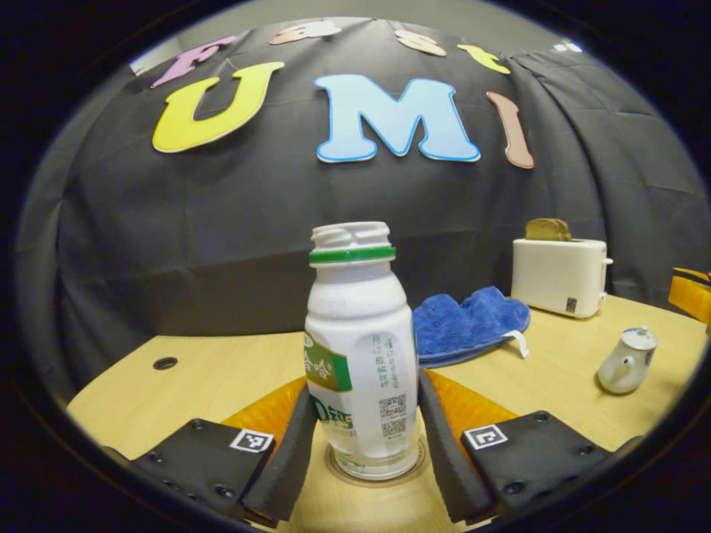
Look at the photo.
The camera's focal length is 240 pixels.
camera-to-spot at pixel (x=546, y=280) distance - 0.359m
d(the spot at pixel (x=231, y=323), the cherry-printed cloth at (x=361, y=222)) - cherry-printed cloth not visible
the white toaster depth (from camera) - 0.323m
